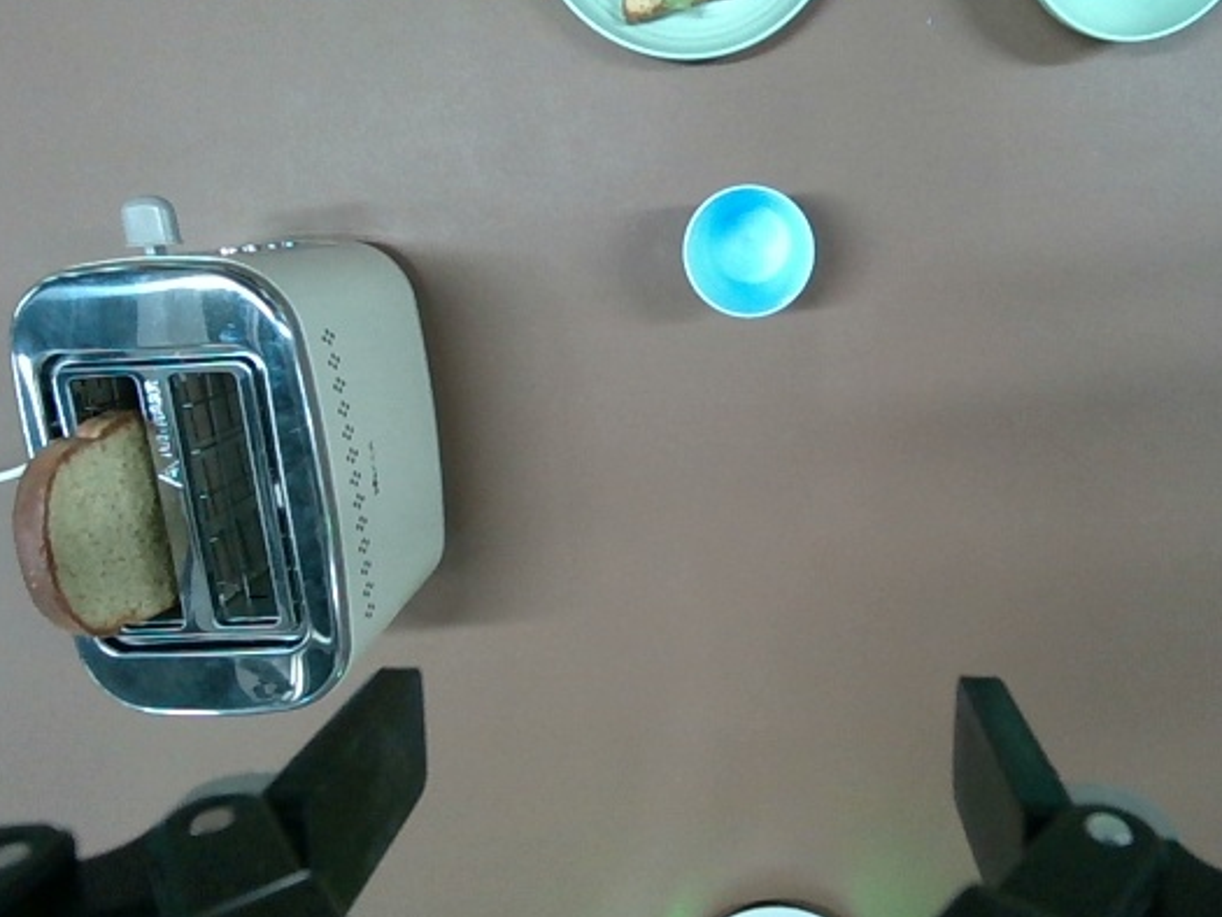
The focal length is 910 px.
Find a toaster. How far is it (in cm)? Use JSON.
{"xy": [271, 364], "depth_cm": 44.8}
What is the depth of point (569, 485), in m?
0.65
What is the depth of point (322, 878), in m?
0.12
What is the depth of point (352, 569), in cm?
49.1
